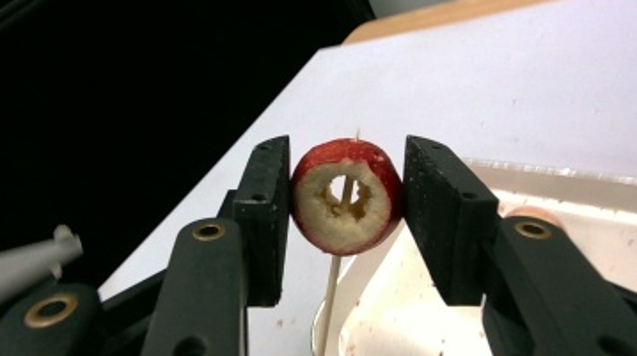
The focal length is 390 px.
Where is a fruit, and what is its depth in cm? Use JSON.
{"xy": [345, 224], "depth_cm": 8.5}
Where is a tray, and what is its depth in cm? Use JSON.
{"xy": [625, 216], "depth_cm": 18.3}
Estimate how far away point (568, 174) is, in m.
0.20
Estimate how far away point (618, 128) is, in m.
0.22
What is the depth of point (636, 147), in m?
0.21
